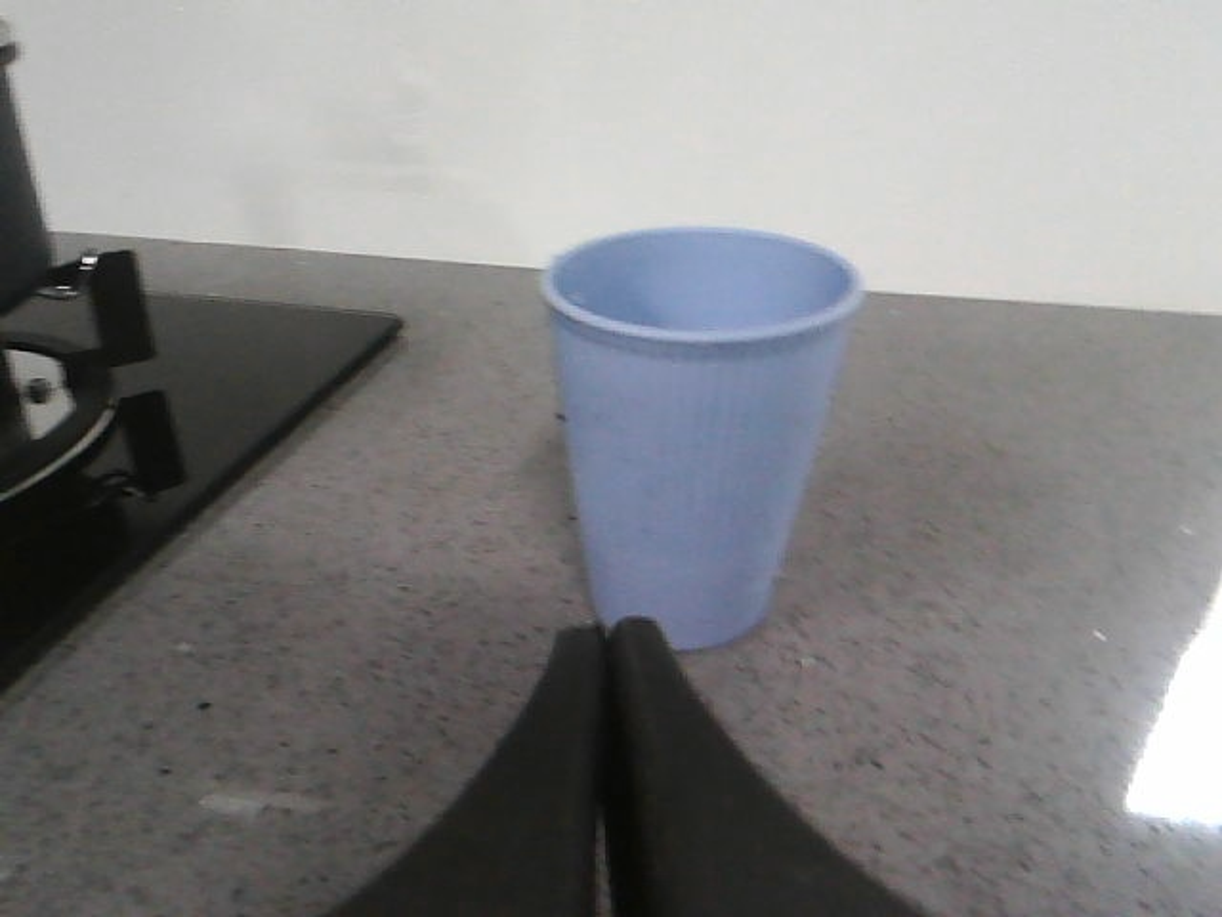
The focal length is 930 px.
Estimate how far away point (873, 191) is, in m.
0.506
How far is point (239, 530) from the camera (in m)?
0.327
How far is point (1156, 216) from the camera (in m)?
0.468
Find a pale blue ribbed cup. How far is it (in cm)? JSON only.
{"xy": [697, 335], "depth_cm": 20.9}
